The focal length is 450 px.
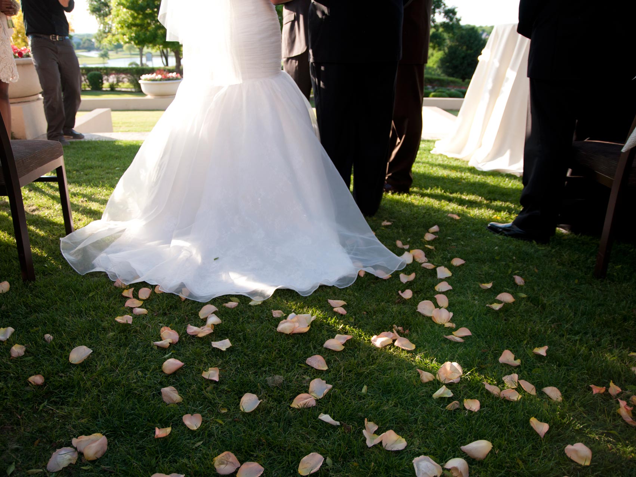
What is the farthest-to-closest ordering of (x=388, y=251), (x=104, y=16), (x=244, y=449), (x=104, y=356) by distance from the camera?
(x=104, y=16) > (x=388, y=251) > (x=104, y=356) > (x=244, y=449)

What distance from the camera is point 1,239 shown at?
2.86m

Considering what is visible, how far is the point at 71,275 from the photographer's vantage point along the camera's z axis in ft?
7.95

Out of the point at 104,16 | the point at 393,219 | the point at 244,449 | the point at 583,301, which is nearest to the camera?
the point at 244,449

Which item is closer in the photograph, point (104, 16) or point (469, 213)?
point (469, 213)

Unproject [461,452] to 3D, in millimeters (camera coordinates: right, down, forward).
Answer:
(454, 681, 1457)

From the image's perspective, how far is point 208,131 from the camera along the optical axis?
274 centimetres

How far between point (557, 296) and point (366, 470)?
1527mm

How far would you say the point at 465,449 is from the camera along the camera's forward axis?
1.45 metres

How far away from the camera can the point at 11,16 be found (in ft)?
13.2

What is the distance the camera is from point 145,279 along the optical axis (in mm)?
2338

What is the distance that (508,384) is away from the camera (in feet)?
5.73

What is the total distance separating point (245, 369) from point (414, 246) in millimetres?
1565

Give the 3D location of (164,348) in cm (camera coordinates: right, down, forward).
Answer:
(-65, 46, 189)

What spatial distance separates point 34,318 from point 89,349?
1.34 ft

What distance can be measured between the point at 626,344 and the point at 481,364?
2.26ft

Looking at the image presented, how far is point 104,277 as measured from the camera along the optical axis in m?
2.41

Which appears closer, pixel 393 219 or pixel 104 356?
pixel 104 356

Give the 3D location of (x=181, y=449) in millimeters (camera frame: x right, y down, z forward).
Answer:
(-435, 672, 1434)

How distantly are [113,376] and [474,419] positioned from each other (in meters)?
1.34

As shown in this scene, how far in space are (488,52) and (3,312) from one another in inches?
210

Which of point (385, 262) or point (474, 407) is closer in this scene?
point (474, 407)

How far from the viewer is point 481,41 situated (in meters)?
19.6
